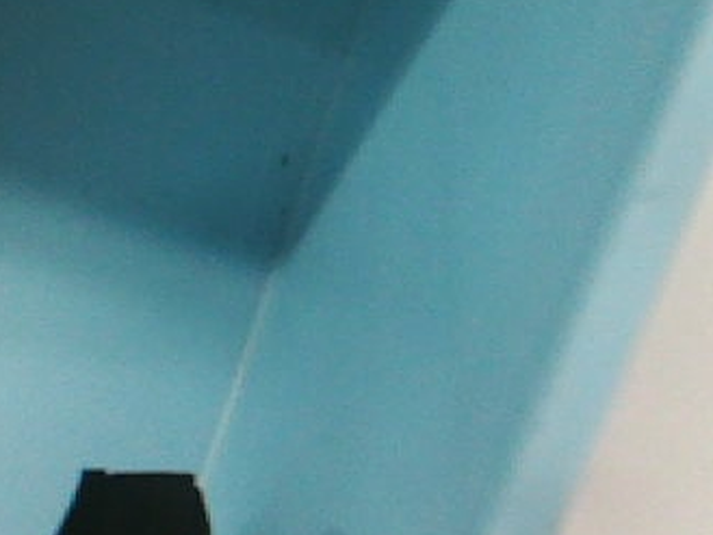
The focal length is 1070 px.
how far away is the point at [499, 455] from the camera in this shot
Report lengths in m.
The point at [499, 455] sits about 0.065 metres away.
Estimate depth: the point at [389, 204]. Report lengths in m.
The camera is 0.123 metres from the point at [389, 204].
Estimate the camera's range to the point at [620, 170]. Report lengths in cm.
It's 6.6 centimetres away.
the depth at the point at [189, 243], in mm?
Roughly 169 millimetres.
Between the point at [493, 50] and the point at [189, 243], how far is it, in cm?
roughly 7.7 centimetres
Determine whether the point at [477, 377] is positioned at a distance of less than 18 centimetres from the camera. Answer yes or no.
Yes
